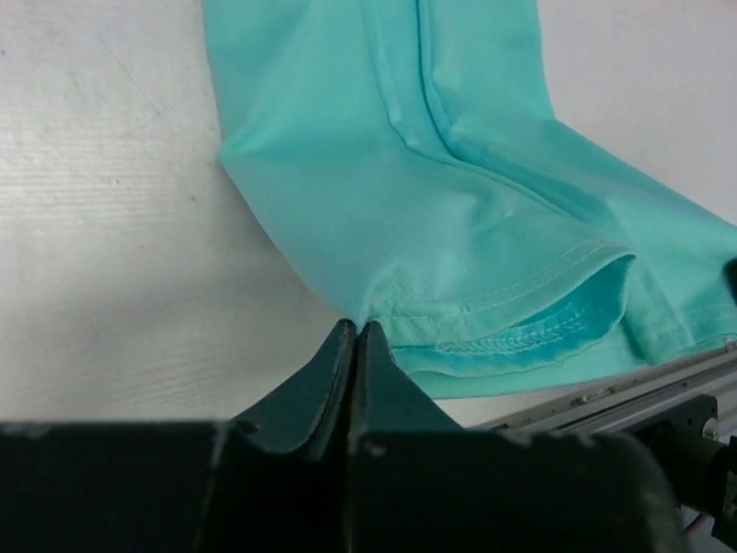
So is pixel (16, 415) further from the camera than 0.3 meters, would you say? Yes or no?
No
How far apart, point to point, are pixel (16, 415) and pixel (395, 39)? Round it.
0.29 meters
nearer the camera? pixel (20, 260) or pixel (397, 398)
Pixel (397, 398)
